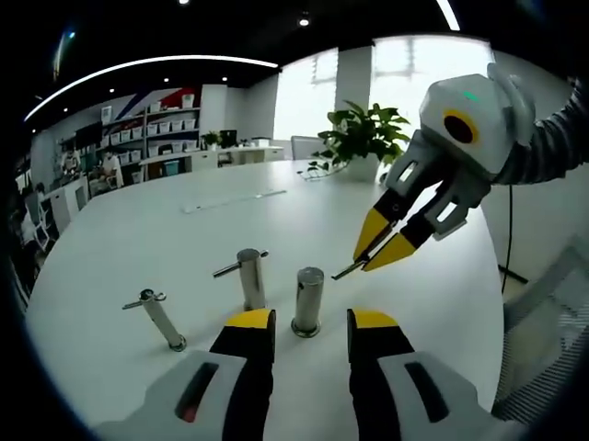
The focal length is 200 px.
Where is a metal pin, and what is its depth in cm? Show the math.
Pixel: (306, 325)
Endpoints: (296, 301), (319, 303)
Span in the image = √((319 − 296)² + (303 − 301)²) = 23 px
Real span ≈ 1.7 cm
Distance = focal length × real span ÷ span in the image = 200 × 1.7 ÷ 23 = 14.8 cm
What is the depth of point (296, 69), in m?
3.440
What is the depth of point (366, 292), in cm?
20.7
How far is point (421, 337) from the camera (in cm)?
14.3
